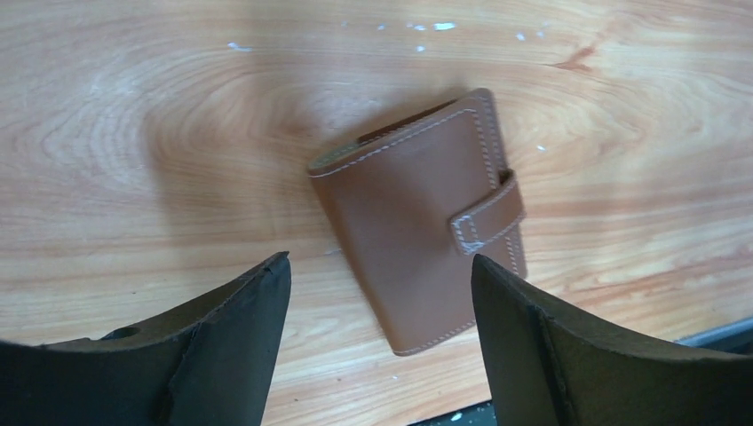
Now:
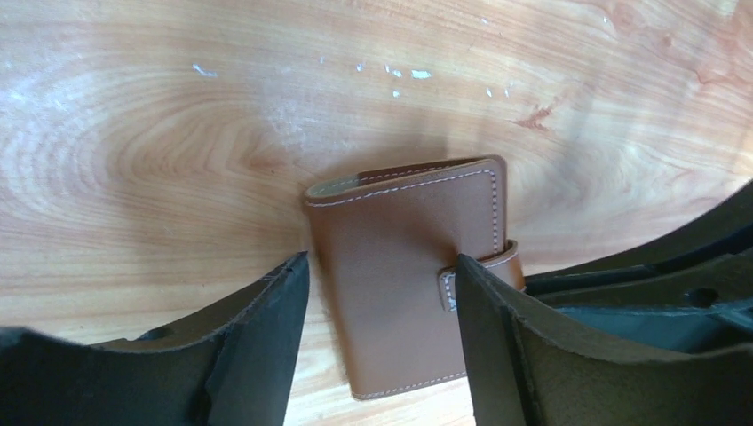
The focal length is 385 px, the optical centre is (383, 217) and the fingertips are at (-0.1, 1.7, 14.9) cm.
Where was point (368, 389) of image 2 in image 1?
[407, 345]
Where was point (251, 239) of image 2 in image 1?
[296, 199]
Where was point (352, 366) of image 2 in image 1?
[386, 325]
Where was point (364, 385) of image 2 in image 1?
[401, 343]
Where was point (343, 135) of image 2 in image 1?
[371, 94]
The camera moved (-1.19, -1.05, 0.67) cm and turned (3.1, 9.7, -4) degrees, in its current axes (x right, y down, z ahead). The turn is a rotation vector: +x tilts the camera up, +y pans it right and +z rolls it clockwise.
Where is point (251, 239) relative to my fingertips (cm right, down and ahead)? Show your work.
Match in image 1: (296, 199)
Lens distortion: small
Corrected for the turn = (296, 199) rotated by (-3.1, -9.7, 4) degrees = (225, 211)
Disparity in y = 211 - 239 = -28 px
Pixels from centre = 211 - 217 = -6 px
Depth = (focal length * move down - pixels from centre * move ahead) / disparity = (385 * (-1.05) - (-6) * 0.67) / (-28) = (-404.25 - (-4.02)) / (-28) = -400.23 / (-28) = 14.3 cm
Right of the camera = (x - centre x) * depth / focal length = (251 - 383) * 14.3 / 385 = -4.9 cm
Down from the camera = (y - centre y) * depth / focal length = (239 - 217) * 14.3 / 385 = 0.8 cm
Offset = (right, down, depth) - fingertips = (-4.9, 0.8, 14.3) - (-0.1, 1.7, 14.9) = (-4.8, -0.9, -0.6) cm
If I closed now, would that point be between the fingertips? maybe
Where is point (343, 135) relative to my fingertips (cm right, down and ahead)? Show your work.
Match in image 1: (371, 94)
Lens distortion: small
Corrected for the turn = (371, 94) rotated by (-3.1, -9.7, 4) degrees = (314, 112)
Disparity in x = 314 - 343 = -29 px
Pixels from centre = 314 - 383 = -69 px
Depth = (focal length * move right - pixels from centre * move ahead) / disparity = (385 * (-1.19) - (-69) * 0.67) / (-29) = (-458.15 - (-46.23)) / (-29) = -411.92 / (-29) = 14.2 cm
Right of the camera = (x - centre x) * depth / focal length = (343 - 383) * 14.2 / 385 = -1.5 cm
Down from the camera = (y - centre y) * depth / focal length = (135 - 217) * 14.2 / 385 = -3.0 cm
Offset = (right, down, depth) - fingertips = (-1.5, -3.0, 14.2) - (-0.1, 1.7, 14.9) = (-1.4, -4.7, -0.7) cm
If I closed now, would that point be between the fingertips? no
